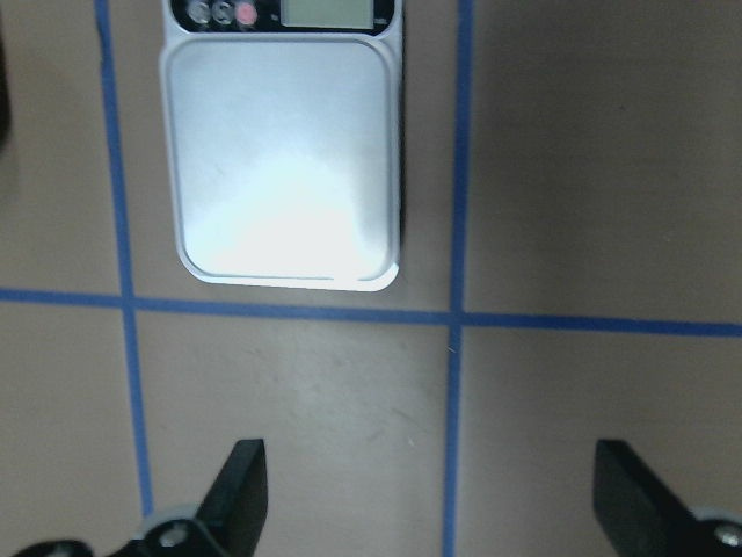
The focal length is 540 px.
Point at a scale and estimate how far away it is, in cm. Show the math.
Position in the image: (282, 89)
Edge pixels: (168, 145), (400, 145)
Size in pixels = 400 - 168 = 232 px
Actual size ~ 15.3 cm
Distance from the camera = focal length * actual size / size in pixels = 540 * 15.3 / 232 = 35.6 cm
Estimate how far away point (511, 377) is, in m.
0.406
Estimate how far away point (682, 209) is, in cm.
37.1
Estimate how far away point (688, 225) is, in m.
0.374
